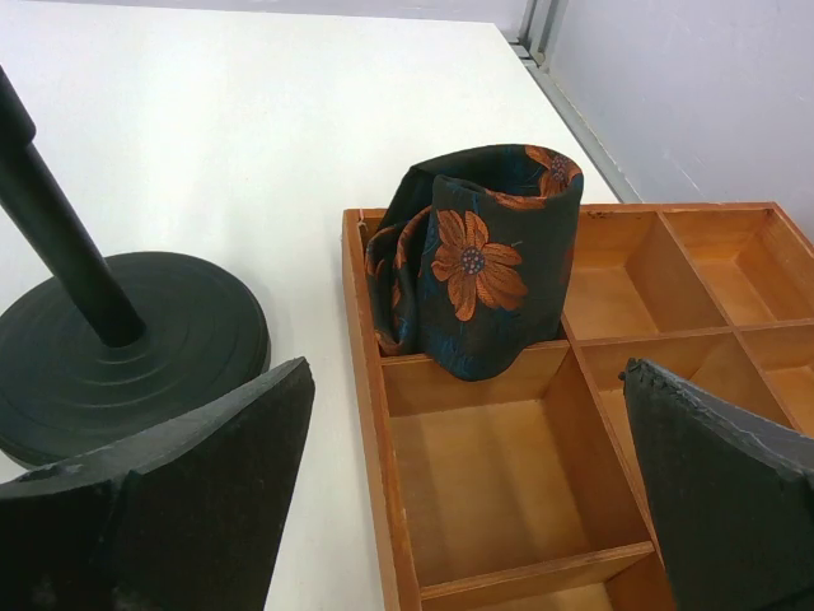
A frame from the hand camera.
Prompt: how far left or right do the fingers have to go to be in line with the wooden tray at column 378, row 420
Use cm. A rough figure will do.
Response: left: 3

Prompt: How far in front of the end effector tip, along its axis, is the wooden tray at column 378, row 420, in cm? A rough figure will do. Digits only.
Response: 1

